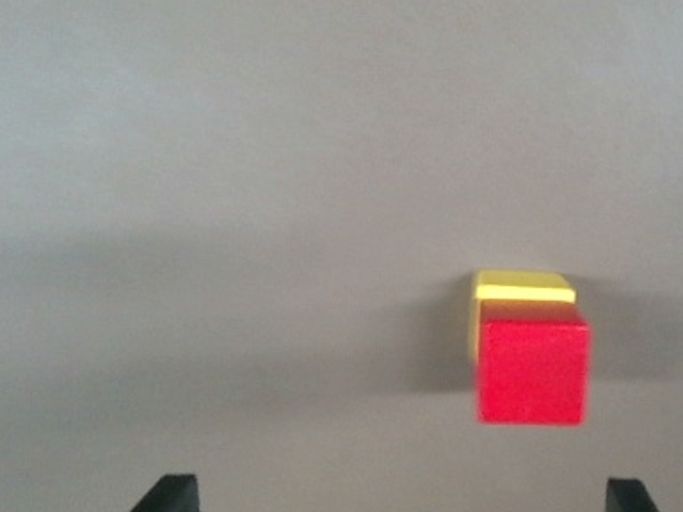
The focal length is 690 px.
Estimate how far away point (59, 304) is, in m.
0.423
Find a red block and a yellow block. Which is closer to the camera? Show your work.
Red block: at (534, 342), depth ~ 31.6 cm
Yellow block: at (541, 287), depth ~ 36.7 cm
Compare the depths: 31.6 < 36.7
Answer: red block
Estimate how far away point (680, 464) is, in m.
0.429
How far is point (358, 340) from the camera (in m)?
0.422
